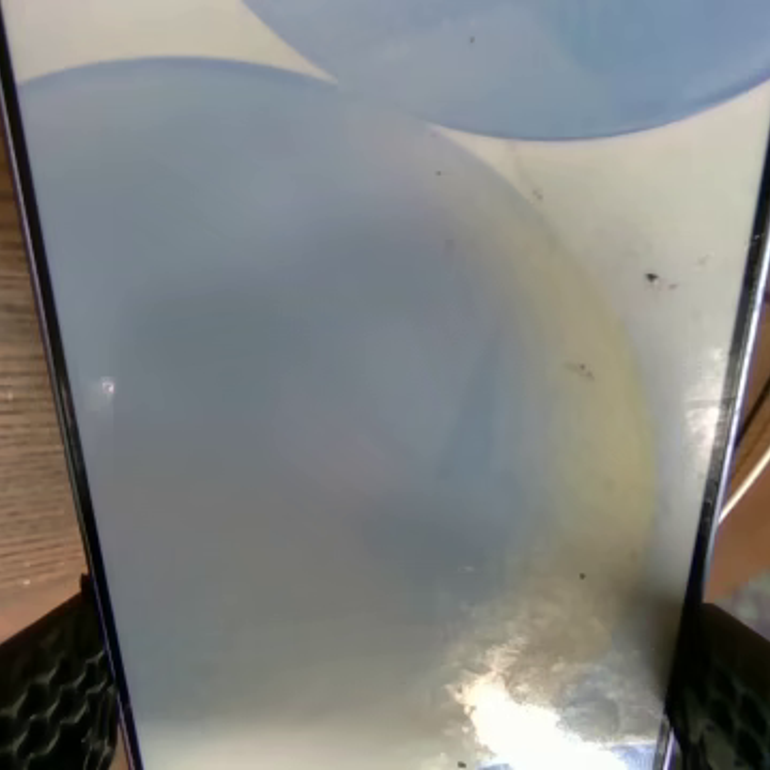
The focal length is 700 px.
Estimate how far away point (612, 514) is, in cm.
8.0
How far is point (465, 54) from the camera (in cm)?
6.3
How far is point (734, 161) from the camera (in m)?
0.07
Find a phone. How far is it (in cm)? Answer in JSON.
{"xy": [398, 214], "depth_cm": 6.8}
